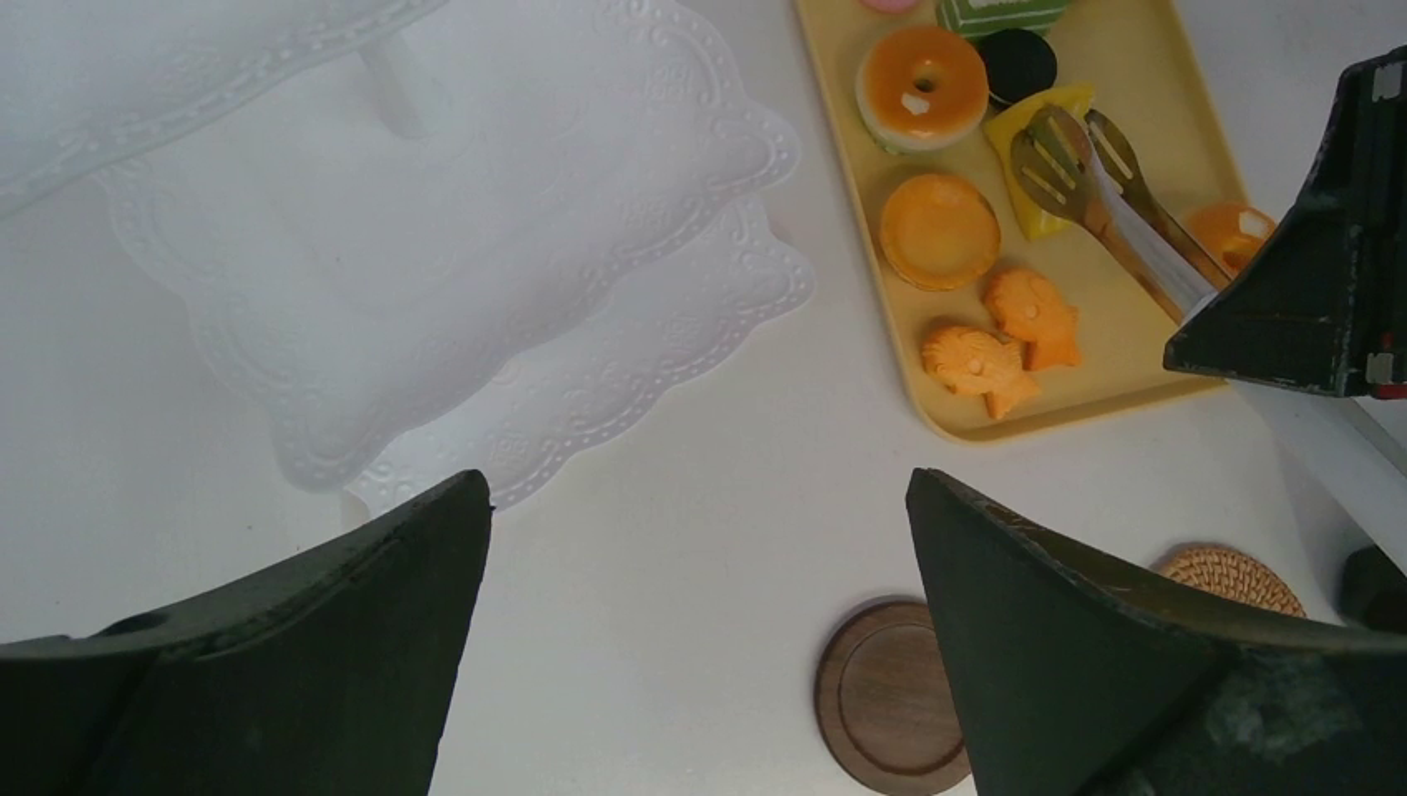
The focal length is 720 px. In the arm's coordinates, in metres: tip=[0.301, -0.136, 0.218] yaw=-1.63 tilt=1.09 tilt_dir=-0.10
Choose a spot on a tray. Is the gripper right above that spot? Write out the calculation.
Tray: at (1115, 37)
Spot straight below the gripper: (672, 525)
Error right in the image ≈ 0.264 m
Error up in the image ≈ 0.288 m
Image right, in the arm's axes = (cos(yaw), sin(yaw)) = (cos(-1.63), sin(-1.63)) = (-0.059, -0.998)
Image up, in the arm's axes = (-sin(yaw), cos(yaw)) = (0.998, -0.059)
Move = error right × image right + error up × image up = 0.264 × (-0.059, -0.998) + 0.288 × (0.998, -0.059) = (0.272, -0.280) m
Target = tip + move = (0.301, -0.136) + (0.272, -0.280) = (0.573, -0.416) m
Distance to move = √(0.272² + (-0.280)²) = 0.390 m
Lined up (within 0.02 m)? 0.390 ≥ 0.02, so no
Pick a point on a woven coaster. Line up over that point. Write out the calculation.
Woven coaster: at (1208, 567)
Spot straight below the gripper: (672, 525)
Error right in the image ≈ 0.280 m
Error up in the image ≈ -0.022 m
Image right, in the arm's axes = (cos(yaw), sin(yaw)) = (cos(-1.63), sin(-1.63)) = (-0.059, -0.998)
Image up, in the arm's axes = (-sin(yaw), cos(yaw)) = (0.998, -0.059)
Move = error right × image right + error up × image up = 0.280 × (-0.059, -0.998) + (-0.022) × (0.998, -0.059) = (-0.038, -0.278) m
Target = tip + move = (0.301, -0.136) + (-0.038, -0.278) = (0.263, -0.414) m
Distance to move = √((-0.038)² + (-0.278)²) = 0.281 m
Already lined up (within 0.02 m)? 0.281 ≥ 0.02, so no
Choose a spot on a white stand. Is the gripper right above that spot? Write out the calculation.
White stand: at (412, 98)
Spot straight below the gripper: (672, 525)
Error right in the image ≈ -0.094 m
Error up in the image ≈ 0.140 m
Image right, in the arm's axes = (cos(yaw), sin(yaw)) = (cos(-1.63), sin(-1.63)) = (-0.059, -0.998)
Image up, in the arm's axes = (-sin(yaw), cos(yaw)) = (0.998, -0.059)
Move = error right × image right + error up × image up = -0.094 × (-0.059, -0.998) + 0.140 × (0.998, -0.059) = (0.145, 0.086) m
Target = tip + move = (0.301, -0.136) + (0.145, 0.086) = (0.446, -0.050) m
Distance to move = √(0.145² + 0.086²) = 0.169 m
Lined up (within 0.02 m)? 0.169 ≥ 0.02, so no
